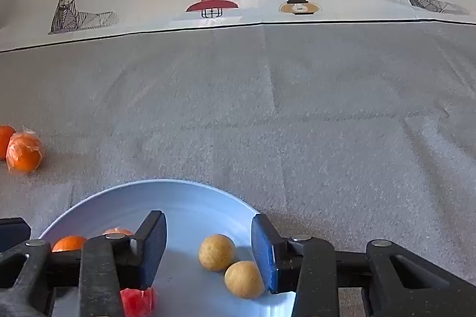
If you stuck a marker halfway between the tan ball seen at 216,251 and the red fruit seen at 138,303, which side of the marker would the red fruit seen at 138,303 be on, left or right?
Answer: left
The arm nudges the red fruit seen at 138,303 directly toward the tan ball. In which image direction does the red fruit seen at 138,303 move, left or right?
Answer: right
